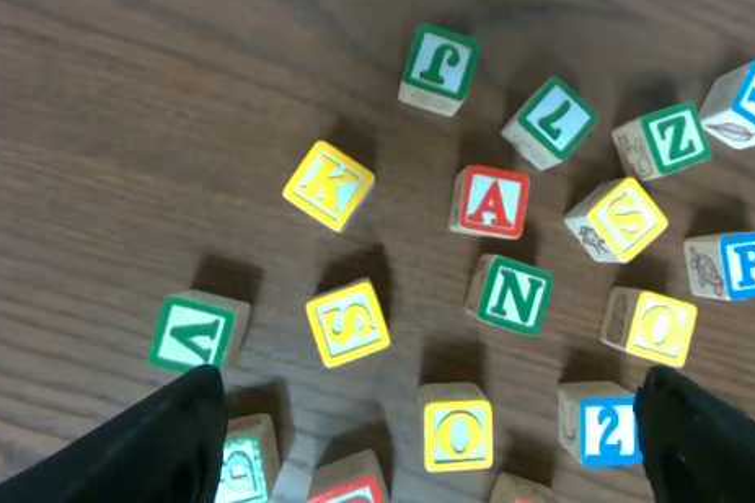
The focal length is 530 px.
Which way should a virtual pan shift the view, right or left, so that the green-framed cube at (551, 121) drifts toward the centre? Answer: Right.
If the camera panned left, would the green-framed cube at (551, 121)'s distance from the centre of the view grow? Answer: Yes.
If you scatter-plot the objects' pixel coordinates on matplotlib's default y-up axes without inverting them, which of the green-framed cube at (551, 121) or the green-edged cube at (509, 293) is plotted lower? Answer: The green-framed cube.
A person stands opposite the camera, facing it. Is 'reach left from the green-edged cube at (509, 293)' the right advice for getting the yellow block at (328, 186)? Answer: No.
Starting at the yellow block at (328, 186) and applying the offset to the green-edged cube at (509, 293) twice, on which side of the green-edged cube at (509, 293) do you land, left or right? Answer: Right.
